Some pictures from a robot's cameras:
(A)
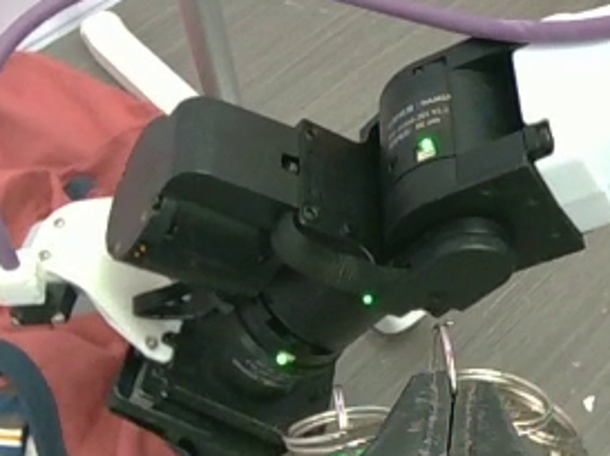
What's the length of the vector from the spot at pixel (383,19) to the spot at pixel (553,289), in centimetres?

28.3

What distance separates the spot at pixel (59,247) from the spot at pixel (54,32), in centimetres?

42.3

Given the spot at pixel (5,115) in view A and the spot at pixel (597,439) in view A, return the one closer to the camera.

spot at pixel (597,439) in view A

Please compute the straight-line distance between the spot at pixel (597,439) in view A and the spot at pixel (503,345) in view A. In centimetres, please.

8.4

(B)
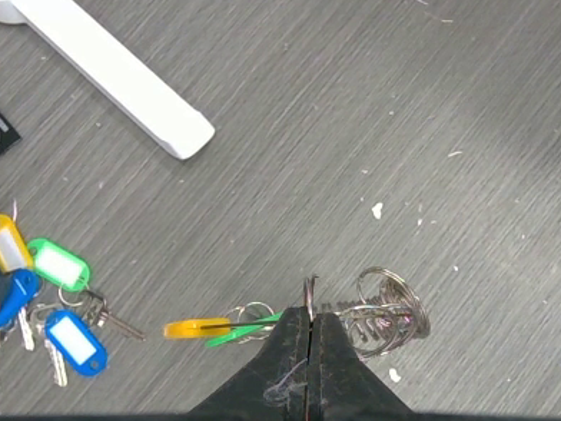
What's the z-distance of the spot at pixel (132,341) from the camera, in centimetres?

35.9

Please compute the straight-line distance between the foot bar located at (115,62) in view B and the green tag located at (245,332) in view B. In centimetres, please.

19.3

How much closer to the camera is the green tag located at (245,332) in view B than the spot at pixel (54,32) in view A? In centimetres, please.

41.0

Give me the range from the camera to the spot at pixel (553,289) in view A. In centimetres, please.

56.3

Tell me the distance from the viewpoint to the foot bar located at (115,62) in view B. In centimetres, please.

37.5

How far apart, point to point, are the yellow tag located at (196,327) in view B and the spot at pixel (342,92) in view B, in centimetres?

18.4

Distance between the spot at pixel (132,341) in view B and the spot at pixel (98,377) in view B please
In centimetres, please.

3.1

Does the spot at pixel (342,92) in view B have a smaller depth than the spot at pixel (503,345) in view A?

yes

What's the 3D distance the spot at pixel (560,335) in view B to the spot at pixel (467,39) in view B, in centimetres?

20.8

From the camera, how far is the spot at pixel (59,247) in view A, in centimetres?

38.8

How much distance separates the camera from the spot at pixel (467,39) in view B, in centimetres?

38.8

